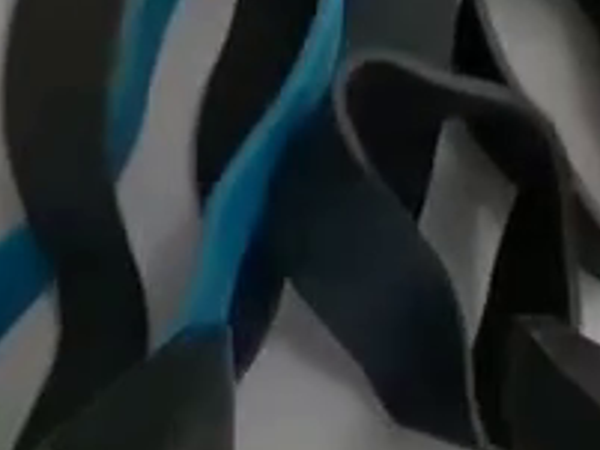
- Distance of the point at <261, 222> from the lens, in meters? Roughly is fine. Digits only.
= 0.13
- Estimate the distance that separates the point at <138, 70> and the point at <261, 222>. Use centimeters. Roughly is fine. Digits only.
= 3
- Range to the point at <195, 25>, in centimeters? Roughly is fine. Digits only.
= 15
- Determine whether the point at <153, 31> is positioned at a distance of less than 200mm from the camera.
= Yes.
